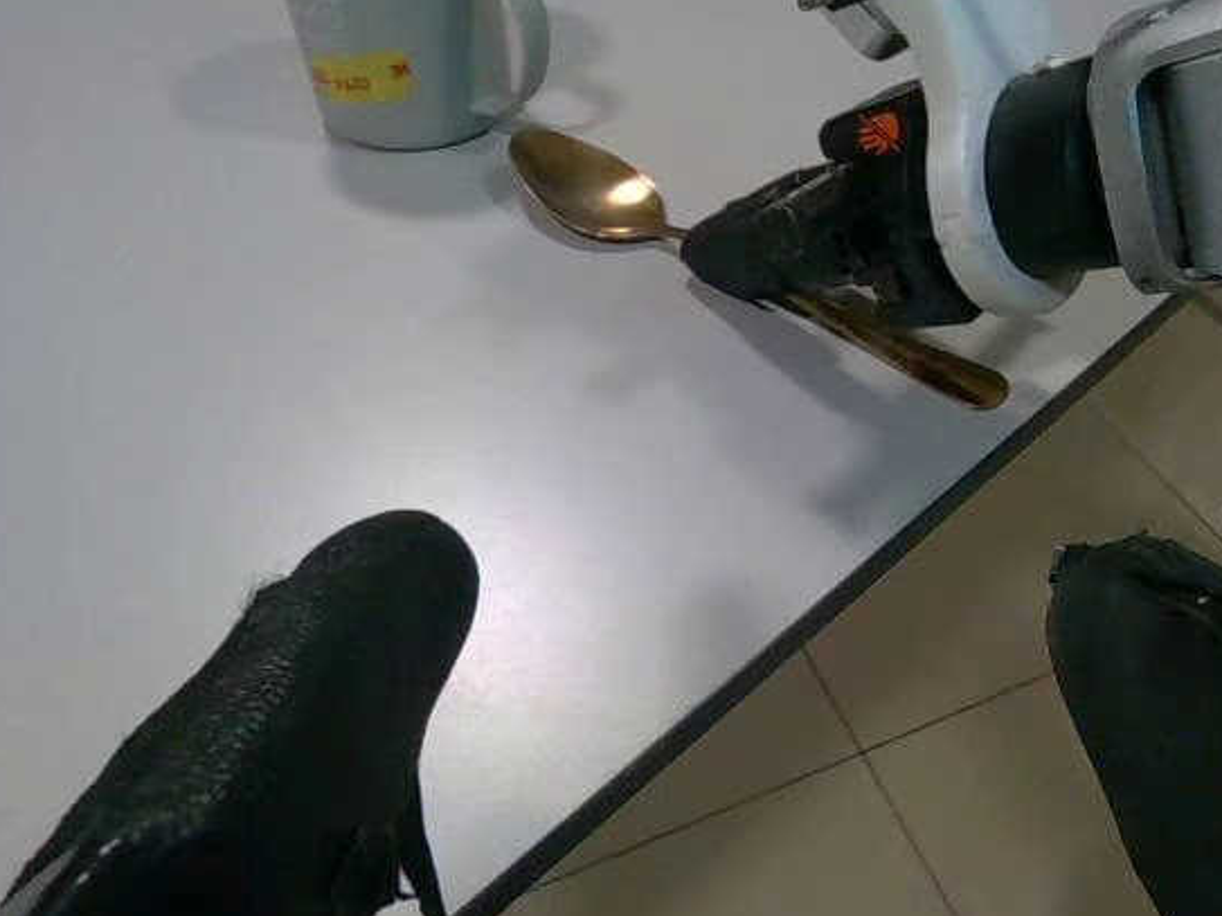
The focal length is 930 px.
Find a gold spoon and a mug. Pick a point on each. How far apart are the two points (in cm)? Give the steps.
Gold spoon: at (590, 187), depth ~ 30.5 cm
Mug: at (399, 57), depth ~ 30.0 cm
Gap in the image plane ~ 7.4 cm
Depth gap = 30.5 - 30.0 = 0.5 cm
Straight-line distance = sqrt(gap in the image plane**2 + depth gap**2) = sqrt(7.4**2 + 0.5**2) = 7.4 cm
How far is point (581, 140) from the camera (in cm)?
31.5
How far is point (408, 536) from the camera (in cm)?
8.9
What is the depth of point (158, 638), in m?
0.206
